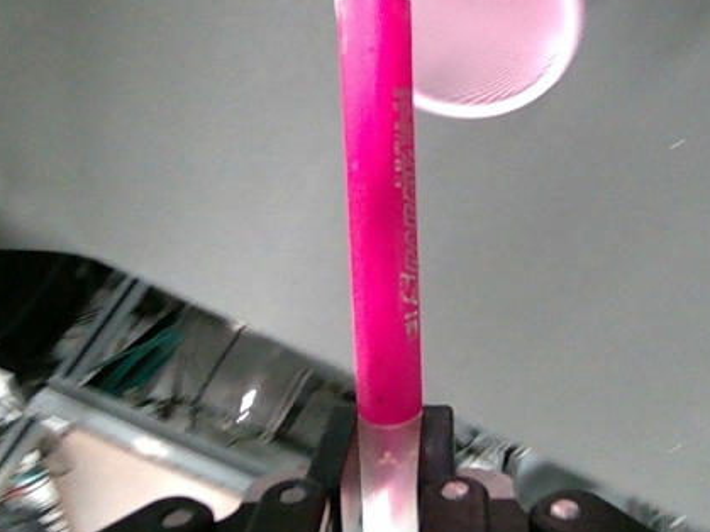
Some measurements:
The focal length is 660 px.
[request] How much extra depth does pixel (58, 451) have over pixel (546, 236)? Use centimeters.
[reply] 101.0
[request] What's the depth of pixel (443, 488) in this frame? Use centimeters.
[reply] 12.1
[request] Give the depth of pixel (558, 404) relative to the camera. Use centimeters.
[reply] 59.8
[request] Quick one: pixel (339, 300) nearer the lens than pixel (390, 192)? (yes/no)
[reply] No
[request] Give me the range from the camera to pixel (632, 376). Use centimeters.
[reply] 52.4
